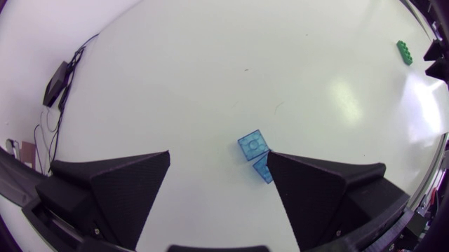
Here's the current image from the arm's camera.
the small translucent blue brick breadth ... 3.1cm.
